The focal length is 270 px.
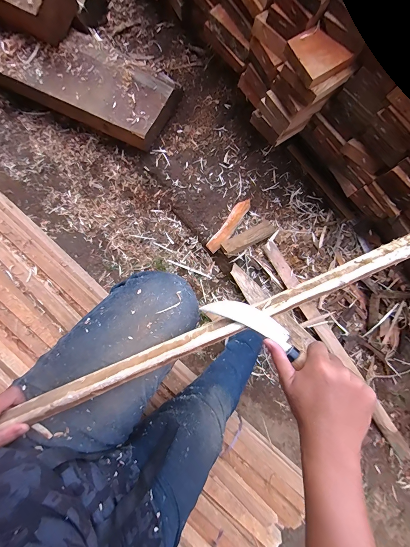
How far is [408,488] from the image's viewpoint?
40.39 inches

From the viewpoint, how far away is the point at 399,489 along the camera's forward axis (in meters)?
1.024

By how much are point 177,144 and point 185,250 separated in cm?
45.1

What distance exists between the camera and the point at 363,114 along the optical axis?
0.720m

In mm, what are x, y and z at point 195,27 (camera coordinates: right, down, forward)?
(-37, -980, 1069)

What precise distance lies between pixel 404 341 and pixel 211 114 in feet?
3.981

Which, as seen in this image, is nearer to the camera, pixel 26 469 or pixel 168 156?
pixel 26 469

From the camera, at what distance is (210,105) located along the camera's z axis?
114.4 centimetres

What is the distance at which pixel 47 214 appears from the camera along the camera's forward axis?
1.069m

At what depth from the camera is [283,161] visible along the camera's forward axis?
1.122 meters

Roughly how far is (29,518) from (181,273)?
91.9 cm

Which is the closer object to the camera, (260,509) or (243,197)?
(260,509)

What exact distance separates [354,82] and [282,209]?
48.3 centimetres

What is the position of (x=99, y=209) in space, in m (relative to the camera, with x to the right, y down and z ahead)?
(-0.451, -0.275, 1.150)

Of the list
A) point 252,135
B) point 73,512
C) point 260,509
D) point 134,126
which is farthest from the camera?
point 252,135

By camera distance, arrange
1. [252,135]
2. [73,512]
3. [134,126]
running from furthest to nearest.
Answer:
[252,135] > [134,126] > [73,512]

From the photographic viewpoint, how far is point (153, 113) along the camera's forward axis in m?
1.028

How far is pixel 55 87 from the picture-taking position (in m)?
1.049

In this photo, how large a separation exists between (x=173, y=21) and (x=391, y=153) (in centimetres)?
106.8

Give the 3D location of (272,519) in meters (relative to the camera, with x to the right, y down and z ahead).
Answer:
(0.186, 0.676, 0.738)

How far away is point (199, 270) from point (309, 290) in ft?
2.702

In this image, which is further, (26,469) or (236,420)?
(236,420)

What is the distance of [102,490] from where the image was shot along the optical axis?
1.153 ft
